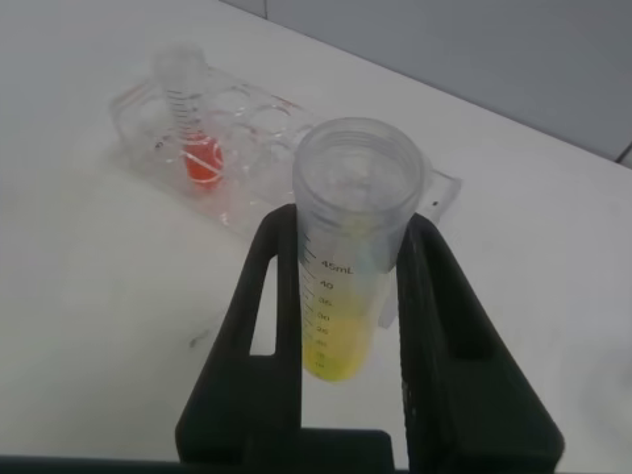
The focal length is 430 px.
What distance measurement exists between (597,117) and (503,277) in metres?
0.179

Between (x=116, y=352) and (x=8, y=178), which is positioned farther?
(x=8, y=178)

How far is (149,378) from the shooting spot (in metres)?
0.268

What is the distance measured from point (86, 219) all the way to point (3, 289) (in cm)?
7.7

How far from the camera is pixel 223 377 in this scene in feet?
0.253

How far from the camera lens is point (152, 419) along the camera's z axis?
0.254m

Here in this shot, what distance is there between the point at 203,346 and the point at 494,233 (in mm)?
235

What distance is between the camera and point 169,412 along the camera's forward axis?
10.07 inches

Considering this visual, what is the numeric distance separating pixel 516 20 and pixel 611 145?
0.461ft

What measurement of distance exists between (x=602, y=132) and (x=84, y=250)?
44.7 centimetres

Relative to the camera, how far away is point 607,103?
0.360 metres

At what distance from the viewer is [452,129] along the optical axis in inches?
16.00

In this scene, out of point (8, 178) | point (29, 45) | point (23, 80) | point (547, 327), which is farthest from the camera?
point (29, 45)

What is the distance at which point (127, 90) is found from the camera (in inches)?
17.07

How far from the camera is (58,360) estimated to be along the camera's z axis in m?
0.279

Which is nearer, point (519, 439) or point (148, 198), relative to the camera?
point (519, 439)

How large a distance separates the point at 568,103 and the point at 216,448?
419mm

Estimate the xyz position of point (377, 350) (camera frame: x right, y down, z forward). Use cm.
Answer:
(4.0, 7.5, 28.1)

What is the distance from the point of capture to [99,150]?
38.8 cm

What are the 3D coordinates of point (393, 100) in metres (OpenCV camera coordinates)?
(0.077, -0.136, 0.428)

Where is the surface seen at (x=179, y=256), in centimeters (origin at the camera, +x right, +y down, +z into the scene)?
(-10.2, 1.4, 31.9)

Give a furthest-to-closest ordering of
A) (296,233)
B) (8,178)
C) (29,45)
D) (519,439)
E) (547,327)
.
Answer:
(29,45) > (8,178) > (547,327) > (296,233) > (519,439)

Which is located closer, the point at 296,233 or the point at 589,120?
the point at 296,233
